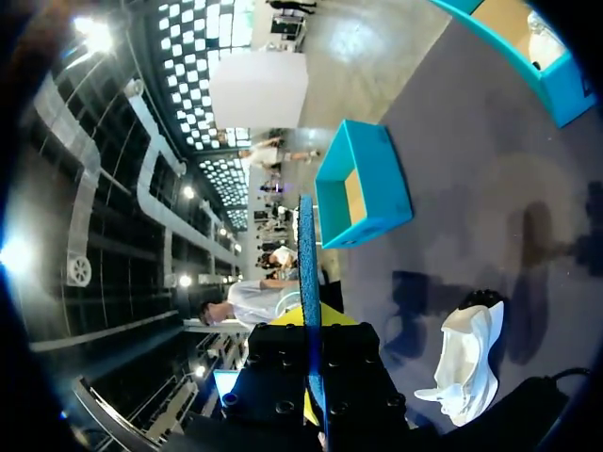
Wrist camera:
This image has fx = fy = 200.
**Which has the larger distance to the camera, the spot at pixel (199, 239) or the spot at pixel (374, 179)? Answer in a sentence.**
It's the spot at pixel (199, 239).

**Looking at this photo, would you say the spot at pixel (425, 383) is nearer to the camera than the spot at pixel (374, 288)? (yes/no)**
Yes.

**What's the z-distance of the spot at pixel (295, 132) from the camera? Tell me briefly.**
Around 239.9 inches.

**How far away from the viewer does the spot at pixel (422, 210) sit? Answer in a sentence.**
It's roughly 16.5 inches from the lens.

